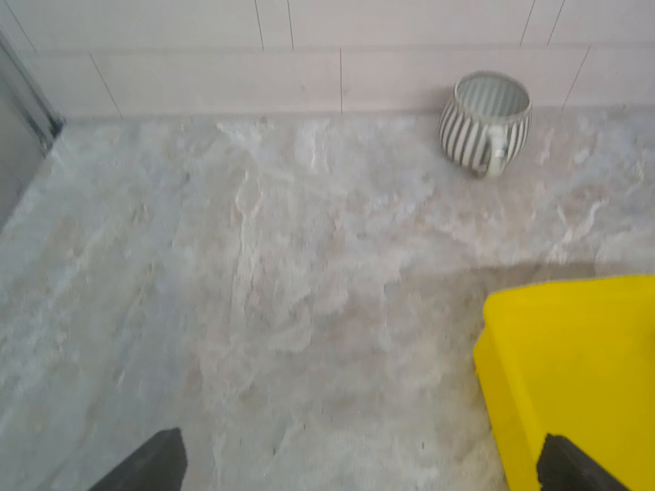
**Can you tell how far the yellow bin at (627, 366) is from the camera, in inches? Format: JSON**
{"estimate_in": 12.1}

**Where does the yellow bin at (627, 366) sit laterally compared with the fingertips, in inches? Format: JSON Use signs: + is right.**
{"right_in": 8.2}

